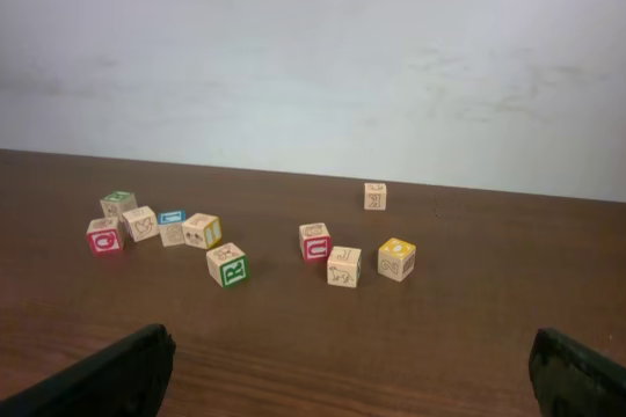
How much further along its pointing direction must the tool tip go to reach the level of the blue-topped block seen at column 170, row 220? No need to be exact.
about 0.32 meters
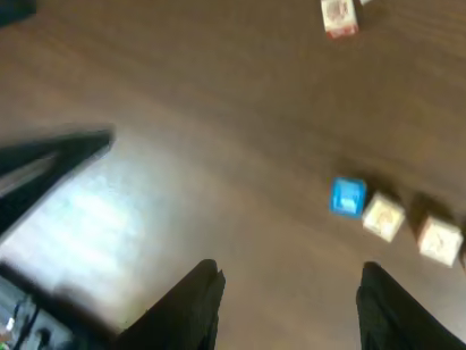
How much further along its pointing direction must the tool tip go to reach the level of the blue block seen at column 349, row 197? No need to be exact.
about 0.22 meters
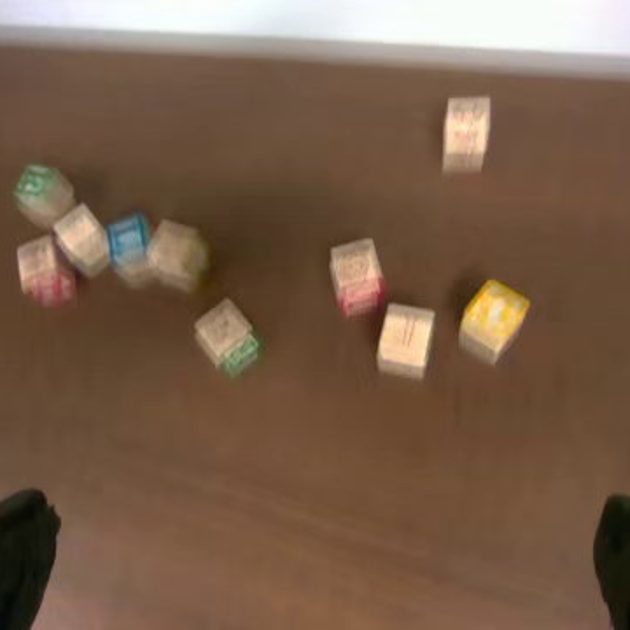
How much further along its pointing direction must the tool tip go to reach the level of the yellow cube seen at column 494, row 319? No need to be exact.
about 0.25 meters
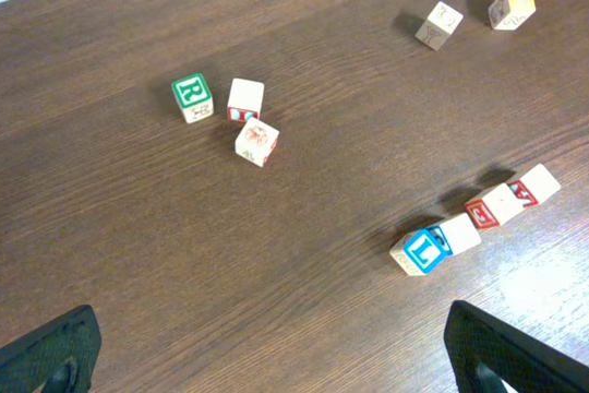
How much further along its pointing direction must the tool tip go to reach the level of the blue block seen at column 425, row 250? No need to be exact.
about 0.19 meters
